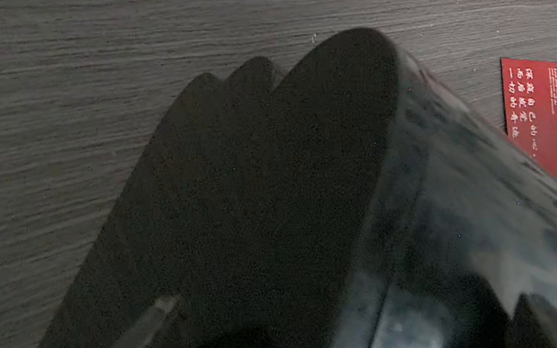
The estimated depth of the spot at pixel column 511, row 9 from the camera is 14.9 in.
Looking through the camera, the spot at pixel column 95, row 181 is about 9.2 in away.
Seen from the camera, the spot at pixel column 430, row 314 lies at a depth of 3.2 in.
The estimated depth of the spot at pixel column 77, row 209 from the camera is 9.1 in.
